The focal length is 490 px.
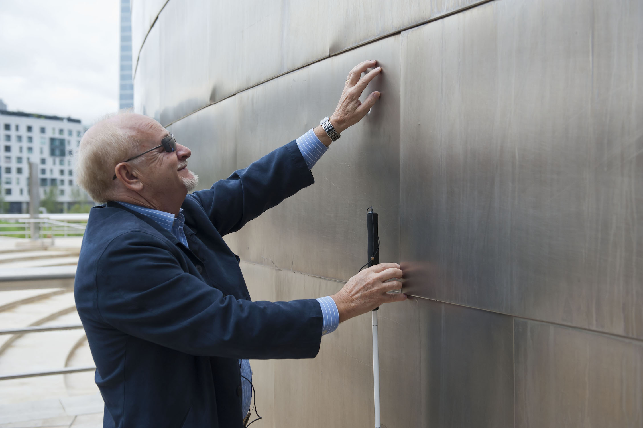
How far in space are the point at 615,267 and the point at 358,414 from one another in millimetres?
1402

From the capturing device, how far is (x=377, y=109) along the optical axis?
211 cm

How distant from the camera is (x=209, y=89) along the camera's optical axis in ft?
13.0

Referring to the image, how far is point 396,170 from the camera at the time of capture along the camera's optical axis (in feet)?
6.61

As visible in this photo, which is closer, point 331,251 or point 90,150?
point 90,150

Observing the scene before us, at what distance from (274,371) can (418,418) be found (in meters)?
1.39

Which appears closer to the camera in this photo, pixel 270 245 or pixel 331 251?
pixel 331 251

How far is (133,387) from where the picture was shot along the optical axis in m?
1.71

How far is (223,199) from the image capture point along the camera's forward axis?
244 centimetres

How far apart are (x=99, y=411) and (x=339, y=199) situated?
360cm

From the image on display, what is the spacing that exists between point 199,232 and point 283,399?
1348mm

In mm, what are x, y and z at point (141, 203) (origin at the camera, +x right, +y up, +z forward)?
(-719, 43, 1950)

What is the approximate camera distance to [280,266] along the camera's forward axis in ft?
9.73

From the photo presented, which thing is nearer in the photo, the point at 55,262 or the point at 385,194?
the point at 385,194

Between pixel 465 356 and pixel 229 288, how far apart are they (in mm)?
988

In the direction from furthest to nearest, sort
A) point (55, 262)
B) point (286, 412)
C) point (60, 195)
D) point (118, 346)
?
point (60, 195), point (55, 262), point (286, 412), point (118, 346)

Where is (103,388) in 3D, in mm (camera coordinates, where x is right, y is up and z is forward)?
(-800, -642, 1795)

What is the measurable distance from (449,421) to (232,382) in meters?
0.85

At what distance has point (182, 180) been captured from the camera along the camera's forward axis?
2016mm

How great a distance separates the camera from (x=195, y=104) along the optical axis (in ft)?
14.1

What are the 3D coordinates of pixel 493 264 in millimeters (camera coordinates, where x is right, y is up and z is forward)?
(570, -167, 1620)

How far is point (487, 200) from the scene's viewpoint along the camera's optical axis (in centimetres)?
163

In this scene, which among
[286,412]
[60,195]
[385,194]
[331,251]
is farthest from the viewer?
[60,195]
